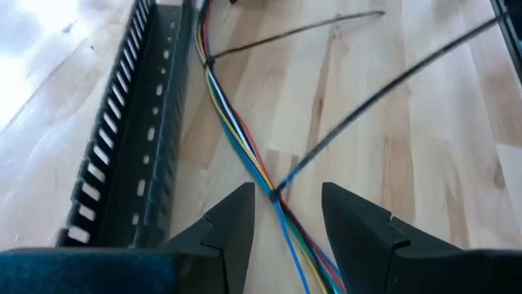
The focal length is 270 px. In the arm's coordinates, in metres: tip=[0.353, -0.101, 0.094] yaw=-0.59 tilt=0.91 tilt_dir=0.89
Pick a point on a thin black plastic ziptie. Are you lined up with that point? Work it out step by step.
Thin black plastic ziptie: pixel (455, 43)
Where the gripper would land if lowered vertically: (261, 247)
Offset right in the image ≈ 0.255 m
Offset up in the image ≈ 0.256 m
Image right, in the arm's axes = (cos(yaw), sin(yaw)) = (cos(-0.59), sin(-0.59)) = (0.831, -0.556)
Image up, in the arm's axes = (-sin(yaw), cos(yaw)) = (0.556, 0.831)
Move = offset right × image right + offset up × image up = 0.255 × (0.831, -0.556) + 0.256 × (0.556, 0.831) = (0.354, 0.071) m
New position = tip + move = (0.353, -0.101) + (0.354, 0.071) = (0.707, -0.030) m
Distance to move = √(0.354² + 0.071²) = 0.361 m
Lined up (within 0.02 m)? 0.361 ≥ 0.02, so no
